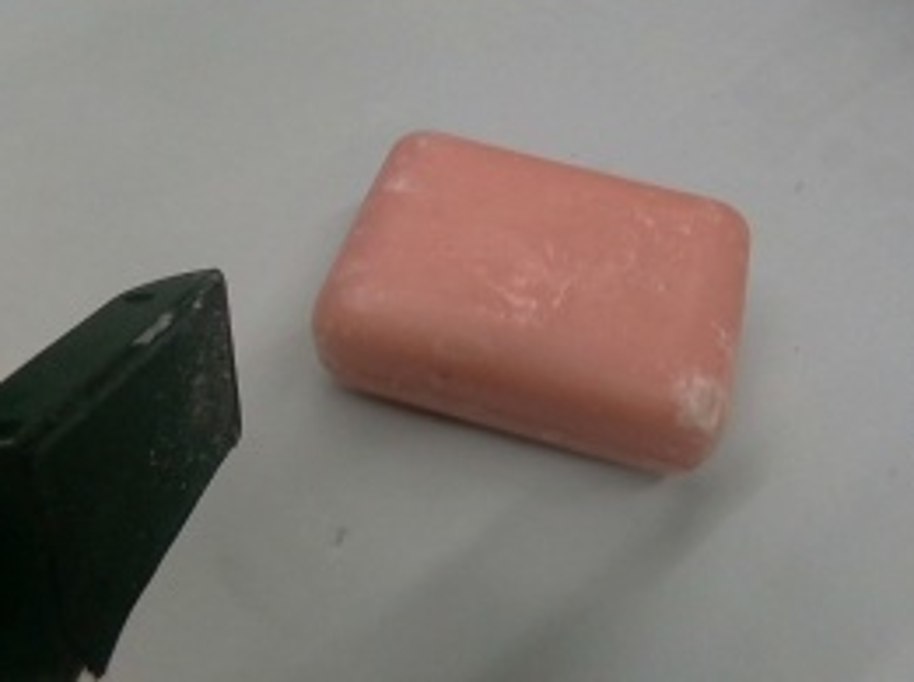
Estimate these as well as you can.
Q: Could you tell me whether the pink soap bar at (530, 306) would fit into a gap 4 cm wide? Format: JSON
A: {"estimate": false}
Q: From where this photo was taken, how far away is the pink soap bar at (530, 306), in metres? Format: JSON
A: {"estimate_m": 0.135}
